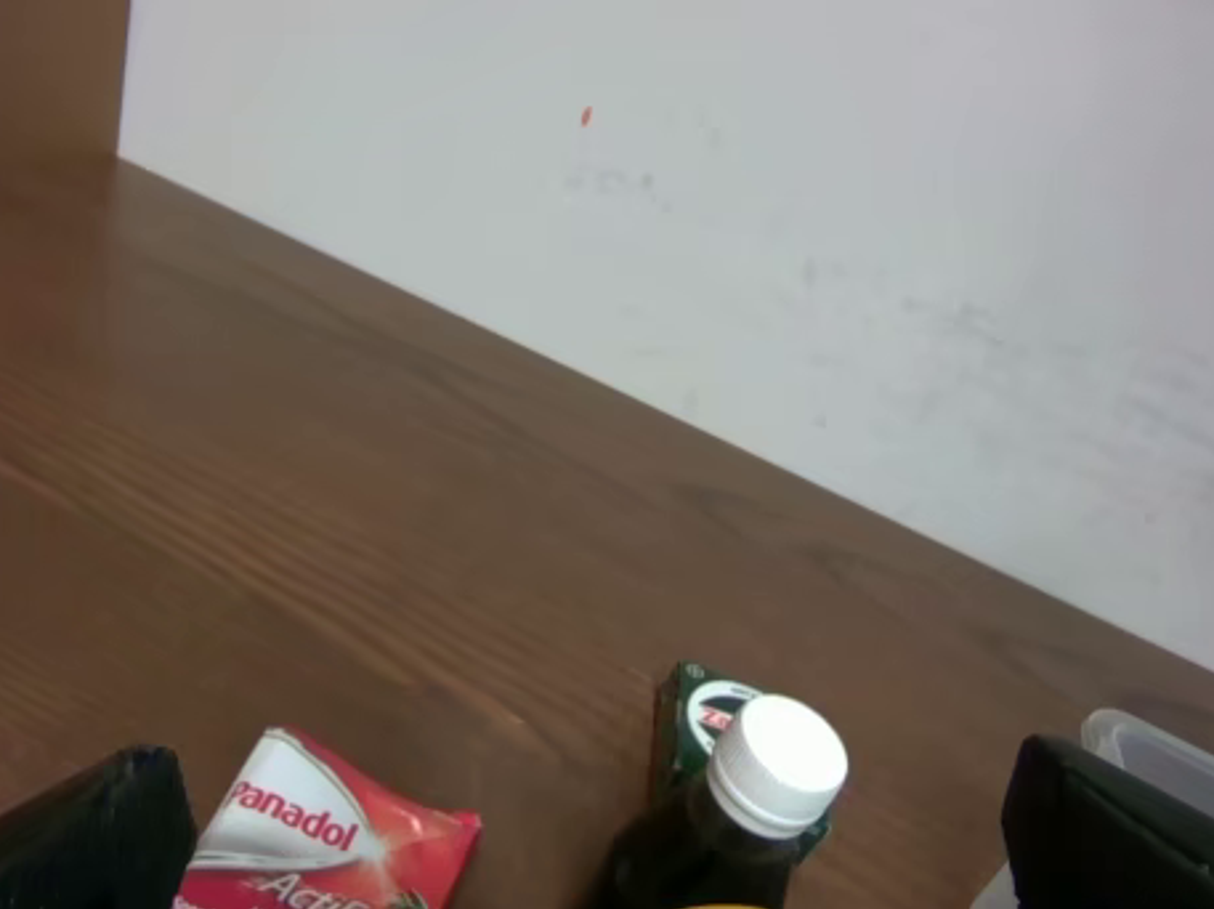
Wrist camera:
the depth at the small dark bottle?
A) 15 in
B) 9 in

B

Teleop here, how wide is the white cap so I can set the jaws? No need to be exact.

1 in

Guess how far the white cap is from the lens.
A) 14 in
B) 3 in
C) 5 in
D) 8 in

D

